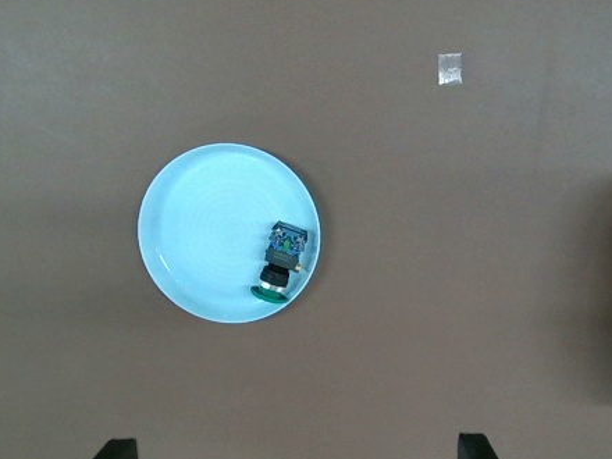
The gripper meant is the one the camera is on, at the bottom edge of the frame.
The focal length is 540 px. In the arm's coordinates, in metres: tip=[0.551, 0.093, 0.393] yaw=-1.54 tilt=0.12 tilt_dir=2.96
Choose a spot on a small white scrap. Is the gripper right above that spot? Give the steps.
Small white scrap: pixel (449, 61)
Spot straight below the gripper: (334, 222)
Gap right in the picture: about 0.116 m
Gap up in the picture: about 0.158 m
Picture right, in the arm's axes = (cos(yaw), sin(yaw)) = (cos(-1.54), sin(-1.54)) = (0.031, -1.000)
Picture up, in the arm's axes = (-sin(yaw), cos(yaw)) = (1.000, 0.031)
Move = gap right * picture right + gap up * picture up = 0.116 * (0.031, -1.000) + 0.158 * (1.000, 0.031) = (0.162, -0.111) m
Goal = tip + move = (0.551, 0.093) + (0.162, -0.111) = (0.713, -0.018) m
Distance to move = sqrt(0.162^2 + (-0.111)^2) = 0.196 m
Lined up (within 0.02 m)? 0.196 >= 0.02, so no
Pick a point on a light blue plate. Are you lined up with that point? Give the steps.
Light blue plate: pixel (212, 207)
Spot straight below the gripper: (334, 222)
Gap right in the picture: about -0.126 m
Gap up in the picture: about 0.018 m
Picture right, in the arm's axes = (cos(yaw), sin(yaw)) = (cos(-1.54), sin(-1.54)) = (0.031, -1.000)
Picture up, in the arm's axes = (-sin(yaw), cos(yaw)) = (1.000, 0.031)
Move = gap right * picture right + gap up * picture up = -0.126 * (0.031, -1.000) + 0.018 * (1.000, 0.031) = (0.014, 0.127) m
Goal = tip + move = (0.551, 0.093) + (0.014, 0.127) = (0.565, 0.220) m
Distance to move = sqrt(0.014^2 + 0.127^2) = 0.128 m
Lined up (within 0.02 m)? 0.128 >= 0.02, so no
